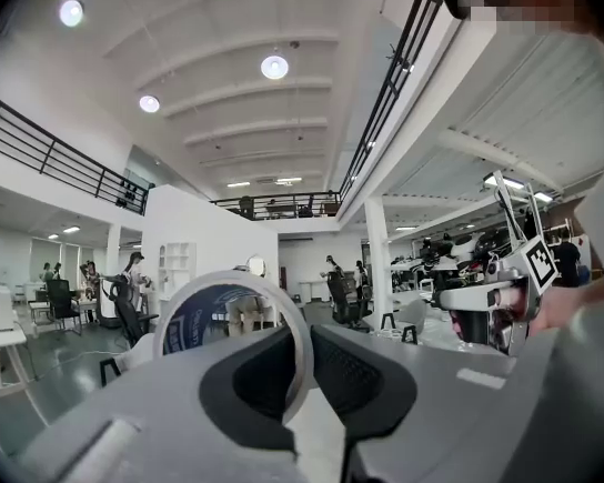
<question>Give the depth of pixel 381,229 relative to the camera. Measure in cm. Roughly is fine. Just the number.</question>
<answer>275</answer>
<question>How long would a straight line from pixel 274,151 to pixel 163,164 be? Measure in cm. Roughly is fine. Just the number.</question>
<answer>457</answer>
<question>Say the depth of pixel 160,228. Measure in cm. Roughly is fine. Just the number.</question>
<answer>374</answer>
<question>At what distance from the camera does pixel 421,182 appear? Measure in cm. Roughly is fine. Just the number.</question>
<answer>274</answer>
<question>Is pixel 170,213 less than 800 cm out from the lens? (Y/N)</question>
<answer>Y.</answer>
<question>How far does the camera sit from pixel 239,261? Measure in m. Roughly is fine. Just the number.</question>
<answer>3.69</answer>
